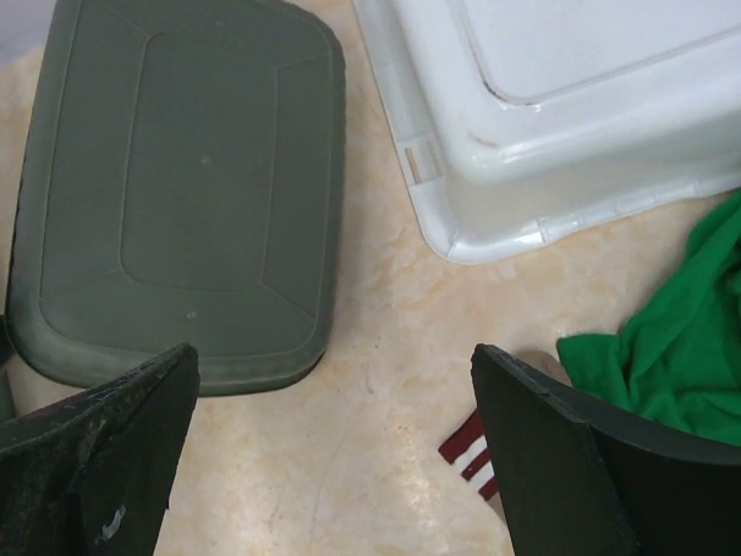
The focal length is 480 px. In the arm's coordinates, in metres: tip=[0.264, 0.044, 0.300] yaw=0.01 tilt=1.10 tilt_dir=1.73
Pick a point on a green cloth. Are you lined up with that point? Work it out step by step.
Green cloth: at (671, 368)
Where the gripper would land if lowered straight down: (430, 377)
Error right in the image: about 0.183 m
Error up in the image: about 0.006 m
Image right, in the arm's axes = (cos(yaw), sin(yaw)) = (cos(0.01), sin(0.01)) = (1.000, 0.010)
Image up, in the arm's axes = (-sin(yaw), cos(yaw)) = (-0.010, 1.000)
Move = error right * image right + error up * image up = 0.183 * (1.000, 0.010) + 0.006 * (-0.010, 1.000) = (0.183, 0.008) m
Target = tip + move = (0.264, 0.044) + (0.183, 0.008) = (0.447, 0.052) m
Length of the move = sqrt(0.183^2 + 0.008^2) = 0.183 m
Lined up (within 0.02 m)? 0.183 >= 0.02, so no
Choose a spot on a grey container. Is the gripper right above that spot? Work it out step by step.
Grey container: at (180, 201)
Where the gripper would land if lowered straight down: (430, 377)
Error right in the image: about -0.160 m
Error up in the image: about 0.121 m
Image right, in the arm's axes = (cos(yaw), sin(yaw)) = (cos(0.01), sin(0.01)) = (1.000, 0.010)
Image up, in the arm's axes = (-sin(yaw), cos(yaw)) = (-0.010, 1.000)
Move = error right * image right + error up * image up = -0.160 * (1.000, 0.010) + 0.121 * (-0.010, 1.000) = (-0.161, 0.119) m
Target = tip + move = (0.264, 0.044) + (-0.161, 0.119) = (0.103, 0.163) m
Length of the move = sqrt((-0.161)^2 + 0.119^2) = 0.200 m
Lined up (within 0.02 m)? 0.200 >= 0.02, so no
